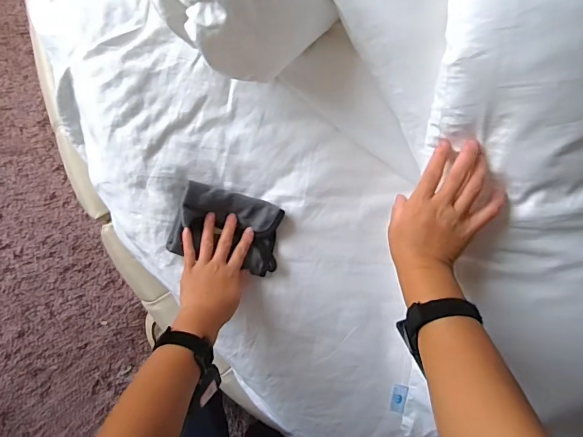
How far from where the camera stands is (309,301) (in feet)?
2.045

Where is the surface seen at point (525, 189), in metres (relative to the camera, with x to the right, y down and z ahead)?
(0.246, -0.030, 0.507)

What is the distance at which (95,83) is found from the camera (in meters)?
0.535

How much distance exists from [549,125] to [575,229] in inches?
5.28

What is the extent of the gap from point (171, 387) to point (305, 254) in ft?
0.933

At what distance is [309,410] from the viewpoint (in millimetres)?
649

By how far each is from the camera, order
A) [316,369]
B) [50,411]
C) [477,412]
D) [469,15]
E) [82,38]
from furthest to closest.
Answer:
[50,411], [316,369], [82,38], [469,15], [477,412]

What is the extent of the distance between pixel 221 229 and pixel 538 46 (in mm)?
396

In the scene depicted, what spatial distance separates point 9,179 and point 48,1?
55.4 centimetres

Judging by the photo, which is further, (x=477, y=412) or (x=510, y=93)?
(x=510, y=93)

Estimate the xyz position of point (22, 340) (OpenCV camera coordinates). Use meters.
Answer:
(-0.651, 0.297, 0.935)

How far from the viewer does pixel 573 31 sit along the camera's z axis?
426mm

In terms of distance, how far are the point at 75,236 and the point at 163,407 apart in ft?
2.393

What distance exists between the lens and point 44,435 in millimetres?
953

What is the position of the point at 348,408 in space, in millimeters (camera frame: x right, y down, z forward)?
(82, 291, 661)

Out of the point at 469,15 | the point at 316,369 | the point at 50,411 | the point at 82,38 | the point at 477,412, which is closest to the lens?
the point at 477,412

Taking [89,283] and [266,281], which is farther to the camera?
[89,283]

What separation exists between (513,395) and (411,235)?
0.179 metres

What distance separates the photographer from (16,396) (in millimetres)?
925

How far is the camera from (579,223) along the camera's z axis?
0.525 metres

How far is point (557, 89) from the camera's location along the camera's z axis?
0.451 metres

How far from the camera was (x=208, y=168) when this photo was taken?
583mm

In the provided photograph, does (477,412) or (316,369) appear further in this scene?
(316,369)
